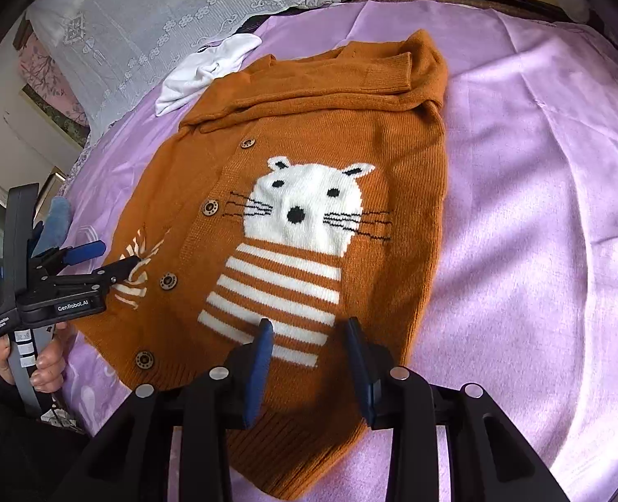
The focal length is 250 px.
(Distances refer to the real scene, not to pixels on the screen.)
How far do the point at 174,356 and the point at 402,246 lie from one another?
5.53 inches

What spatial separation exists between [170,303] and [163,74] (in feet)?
2.873

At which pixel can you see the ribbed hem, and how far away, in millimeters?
(292, 447), 88 millimeters

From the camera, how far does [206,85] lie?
1.138 ft

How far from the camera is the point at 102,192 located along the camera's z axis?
304 mm

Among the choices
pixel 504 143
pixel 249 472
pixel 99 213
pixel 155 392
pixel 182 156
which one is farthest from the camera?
pixel 99 213

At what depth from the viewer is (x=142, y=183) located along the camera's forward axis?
23.1cm

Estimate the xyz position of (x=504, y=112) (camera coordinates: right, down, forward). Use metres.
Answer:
(0.157, -0.115, 0.136)

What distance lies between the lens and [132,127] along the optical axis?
1.525 feet

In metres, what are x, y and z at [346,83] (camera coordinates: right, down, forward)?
(0.034, -0.155, 0.196)

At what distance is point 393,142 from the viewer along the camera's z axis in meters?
0.152

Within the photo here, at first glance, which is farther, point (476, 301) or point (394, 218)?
point (394, 218)

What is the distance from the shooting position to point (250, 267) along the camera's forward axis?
140mm

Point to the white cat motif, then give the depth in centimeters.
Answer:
(308, 204), 14.1 centimeters

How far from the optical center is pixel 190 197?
0.625ft

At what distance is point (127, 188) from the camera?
0.286 m

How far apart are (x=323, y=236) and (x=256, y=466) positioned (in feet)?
0.400

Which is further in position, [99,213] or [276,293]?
[99,213]

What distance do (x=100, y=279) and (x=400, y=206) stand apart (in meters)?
0.221
